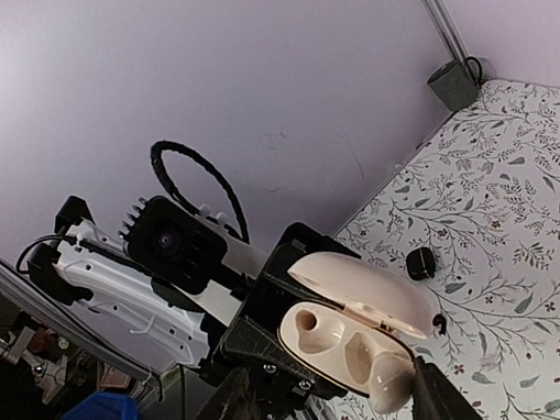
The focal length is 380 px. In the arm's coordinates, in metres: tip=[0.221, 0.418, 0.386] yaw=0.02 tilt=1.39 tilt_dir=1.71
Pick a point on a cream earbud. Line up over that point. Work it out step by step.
Cream earbud: at (391, 377)
Going straight down, the gripper lands at: (357, 396)
Offset right in the picture ~ 0.012 m
Offset up in the picture ~ 0.003 m
Picture right, in the arm's axes = (cos(yaw), sin(yaw)) = (cos(0.02), sin(0.02)) = (1.000, 0.020)
Picture up, in the arm's axes = (-sin(yaw), cos(yaw)) = (-0.020, 1.000)
Move = offset right * picture right + offset up * picture up = 0.012 * (1.000, 0.020) + 0.003 * (-0.020, 1.000) = (0.012, 0.003) m
New position = tip + move = (0.221, 0.418) + (0.012, 0.003) = (0.233, 0.421) m
Length of the move = sqrt(0.012**2 + 0.003**2) = 0.012 m
Lined up before moving (within 0.02 m)? 0.012 < 0.02, so yes
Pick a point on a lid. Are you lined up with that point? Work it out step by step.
Lid: at (374, 293)
Going straight down, the gripper lands at: (357, 396)
Offset right in the picture ~ 0.016 m
Offset up in the picture ~ 0.026 m
Picture right, in the arm's axes = (cos(yaw), sin(yaw)) = (cos(0.02), sin(0.02)) = (1.000, 0.020)
Picture up, in the arm's axes = (-sin(yaw), cos(yaw)) = (-0.020, 1.000)
Move = offset right * picture right + offset up * picture up = 0.016 * (1.000, 0.020) + 0.026 * (-0.020, 1.000) = (0.015, 0.026) m
New position = tip + move = (0.221, 0.418) + (0.015, 0.026) = (0.236, 0.444) m
Length of the move = sqrt(0.015**2 + 0.026**2) = 0.030 m
Lined up (within 0.02 m)? 0.030 >= 0.02, so no
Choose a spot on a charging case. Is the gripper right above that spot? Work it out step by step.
Charging case: at (342, 339)
Going straight down, the gripper lands at: (357, 396)
Offset right in the picture ~ -0.005 m
Offset up in the picture ~ 0.022 m
Picture right, in the arm's axes = (cos(yaw), sin(yaw)) = (cos(0.02), sin(0.02)) = (1.000, 0.020)
Picture up, in the arm's axes = (-sin(yaw), cos(yaw)) = (-0.020, 1.000)
Move = offset right * picture right + offset up * picture up = -0.005 * (1.000, 0.020) + 0.022 * (-0.020, 1.000) = (-0.005, 0.022) m
New position = tip + move = (0.221, 0.418) + (-0.005, 0.022) = (0.216, 0.440) m
Length of the move = sqrt((-0.005)**2 + 0.022**2) = 0.023 m
Lined up (within 0.02 m)? 0.023 >= 0.02, so no
